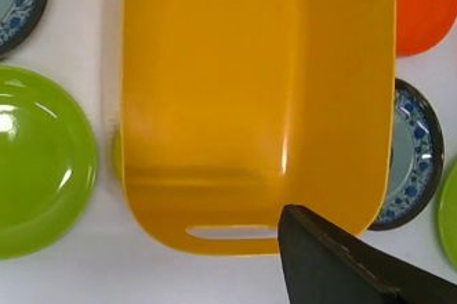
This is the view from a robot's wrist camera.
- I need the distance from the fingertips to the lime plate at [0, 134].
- 0.305 metres
